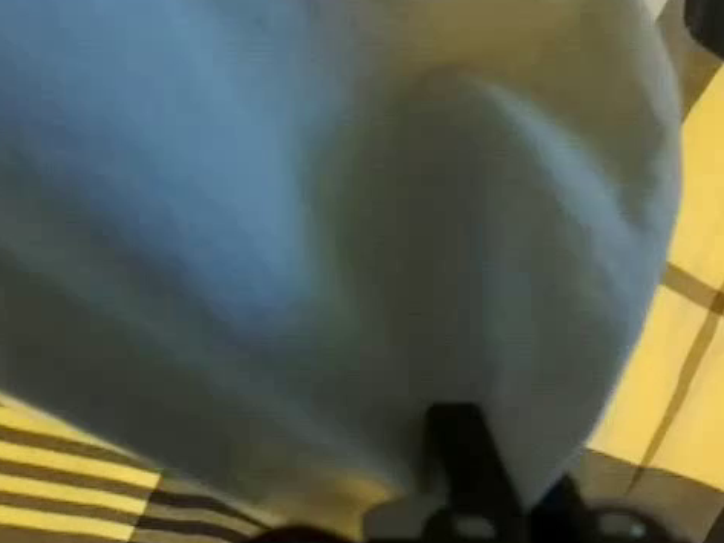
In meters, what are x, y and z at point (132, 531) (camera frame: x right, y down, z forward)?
(-0.079, 0.089, 0.374)

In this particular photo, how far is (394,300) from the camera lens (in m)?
0.18

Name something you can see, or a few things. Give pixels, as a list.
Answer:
- cloth [141, 115]

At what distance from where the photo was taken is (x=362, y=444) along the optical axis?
6.84 inches

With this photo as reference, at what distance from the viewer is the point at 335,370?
0.18 meters

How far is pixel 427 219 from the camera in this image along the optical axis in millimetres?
180

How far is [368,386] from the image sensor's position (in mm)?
176

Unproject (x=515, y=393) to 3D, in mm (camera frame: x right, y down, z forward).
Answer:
(22, 18, 168)

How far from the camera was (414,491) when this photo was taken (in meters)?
0.16

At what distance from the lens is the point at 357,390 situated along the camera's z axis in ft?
0.57

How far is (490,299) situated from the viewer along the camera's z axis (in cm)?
17.4
